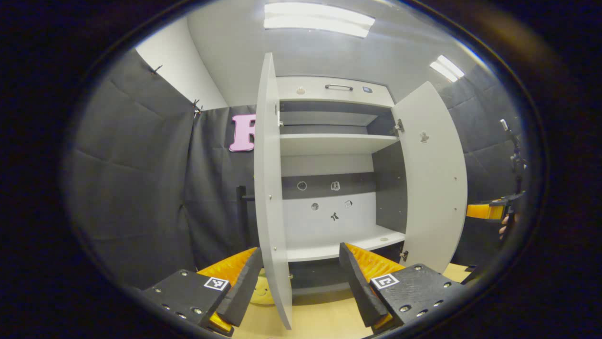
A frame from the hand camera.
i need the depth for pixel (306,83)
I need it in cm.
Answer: 56.0 centimeters
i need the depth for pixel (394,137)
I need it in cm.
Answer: 56.9 centimeters
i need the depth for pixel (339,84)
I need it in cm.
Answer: 57.5 centimeters
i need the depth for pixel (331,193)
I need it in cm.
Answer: 78.1 centimeters
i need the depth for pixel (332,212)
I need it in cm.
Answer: 76.2 centimeters
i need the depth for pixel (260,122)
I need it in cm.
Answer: 24.4 centimeters
